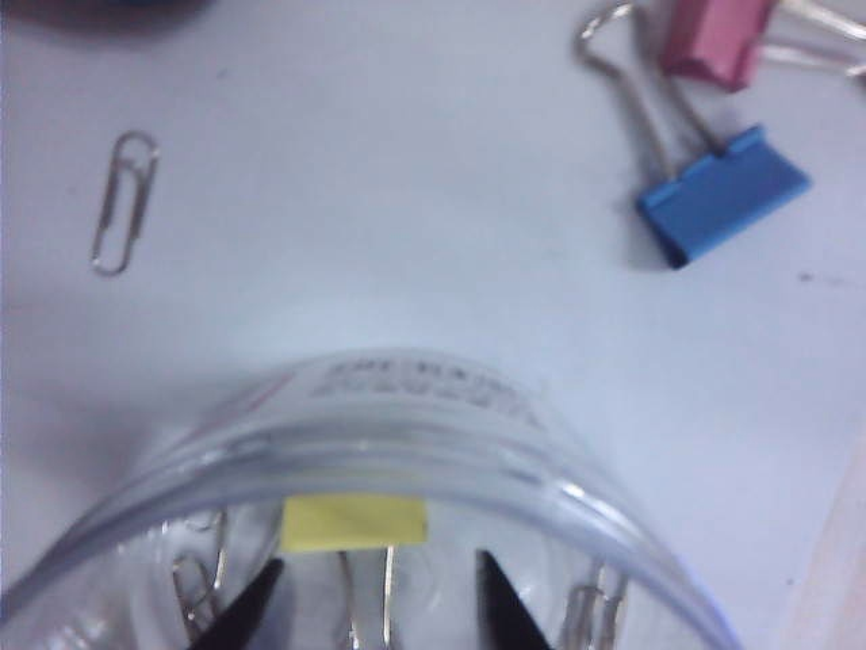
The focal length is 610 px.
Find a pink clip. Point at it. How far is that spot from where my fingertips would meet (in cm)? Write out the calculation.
Where the fingertips would meet: at (384, 573), depth ≈ 9.5 cm
Pink clip: at (713, 37), depth ≈ 10.8 cm
Ahead = object depth - fingertip depth = 10.8 - 9.5 = 1.3 cm
Right of the fingertips ≈ 5.6 cm
Down from the fingertips ≈ -8.8 cm
Distance = sqrt(ahead^2 + right^2 + down^2) = sqrt(1.3^2 + 5.6^2 + (-8.8)^2) = 10.5 cm
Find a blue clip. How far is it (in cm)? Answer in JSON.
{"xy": [740, 182], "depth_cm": 11.3}
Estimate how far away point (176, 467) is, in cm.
12.0
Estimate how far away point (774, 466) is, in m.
0.13
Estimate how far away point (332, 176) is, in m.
0.12
